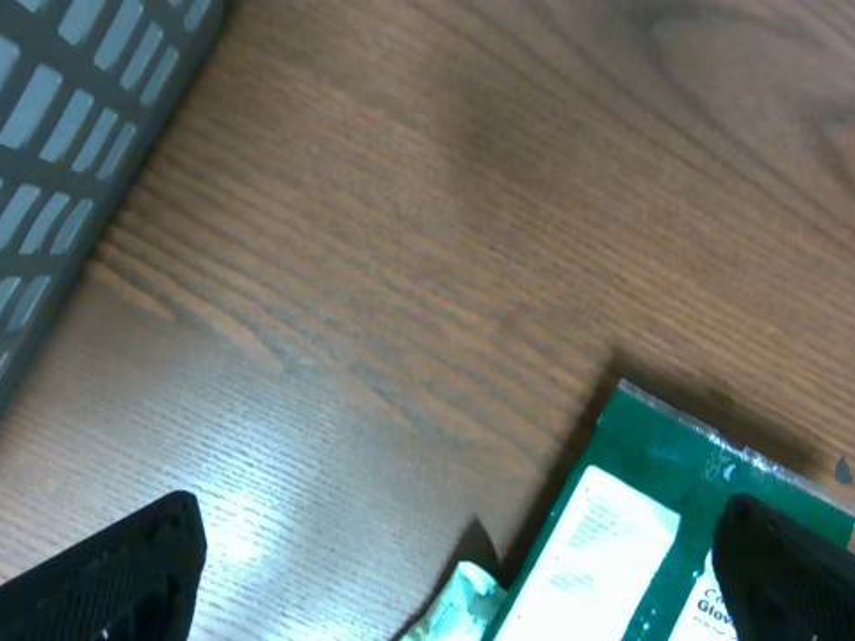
**Question:** Find: distance between gripper tips and the grey basket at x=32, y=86. Report lengths in centimeters. Return JSON.
**Answer:** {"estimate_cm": 17.4}

**Question:** left/right distance from the fingertips to the green package
Report lengths in centimeters. Return JSON. Count left as positive.
**Answer:** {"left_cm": -7.7}

**Question:** Using the camera on my hand, how far up or down is the green package from where I point, in centimeters? Return JSON. Use signs: + is down.
**Answer:** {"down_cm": 15.9}

